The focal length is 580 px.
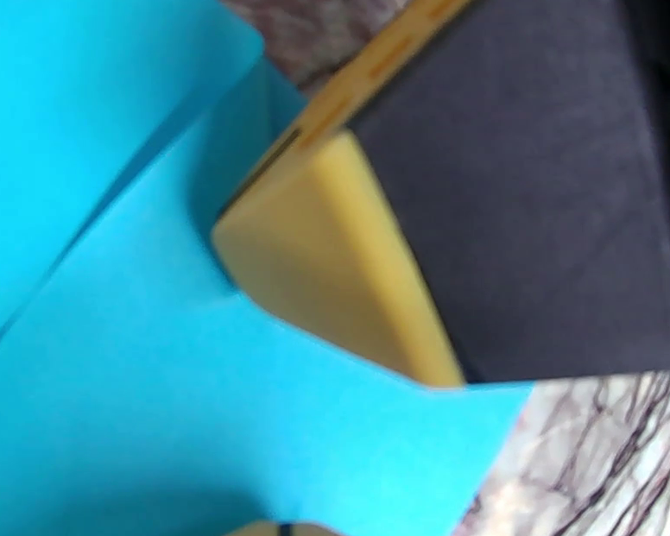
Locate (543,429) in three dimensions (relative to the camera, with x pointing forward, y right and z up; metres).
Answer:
(0.135, 0.053, -0.041)

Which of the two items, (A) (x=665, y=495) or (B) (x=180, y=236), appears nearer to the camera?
(B) (x=180, y=236)

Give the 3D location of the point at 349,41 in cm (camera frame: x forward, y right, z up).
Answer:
(11.5, 0.4, 4.7)

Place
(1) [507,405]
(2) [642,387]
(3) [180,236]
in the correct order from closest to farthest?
1. (3) [180,236]
2. (1) [507,405]
3. (2) [642,387]

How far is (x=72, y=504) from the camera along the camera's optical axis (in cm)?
7.5

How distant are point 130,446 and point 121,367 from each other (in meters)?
0.012

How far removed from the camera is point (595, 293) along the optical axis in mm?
63

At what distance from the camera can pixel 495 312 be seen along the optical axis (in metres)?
0.065

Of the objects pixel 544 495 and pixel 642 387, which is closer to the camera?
pixel 544 495

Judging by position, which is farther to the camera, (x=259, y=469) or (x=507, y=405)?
(x=507, y=405)

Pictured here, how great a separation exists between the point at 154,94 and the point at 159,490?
0.212ft

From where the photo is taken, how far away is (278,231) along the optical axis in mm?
72

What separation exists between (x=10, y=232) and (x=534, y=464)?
0.415ft

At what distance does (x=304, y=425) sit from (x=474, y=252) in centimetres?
5.0

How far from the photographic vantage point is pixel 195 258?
9.0 cm

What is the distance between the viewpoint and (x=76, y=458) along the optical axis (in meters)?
0.076

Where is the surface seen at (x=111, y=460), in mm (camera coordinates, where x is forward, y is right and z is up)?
(79, -33, -29)

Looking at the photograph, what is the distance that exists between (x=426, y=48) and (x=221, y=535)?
80mm

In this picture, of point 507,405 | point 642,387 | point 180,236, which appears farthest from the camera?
point 642,387

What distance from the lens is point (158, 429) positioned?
0.084 m

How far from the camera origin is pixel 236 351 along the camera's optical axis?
9.2cm

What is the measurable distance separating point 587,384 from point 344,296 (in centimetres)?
10.7

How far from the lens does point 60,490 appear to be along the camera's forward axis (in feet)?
0.242
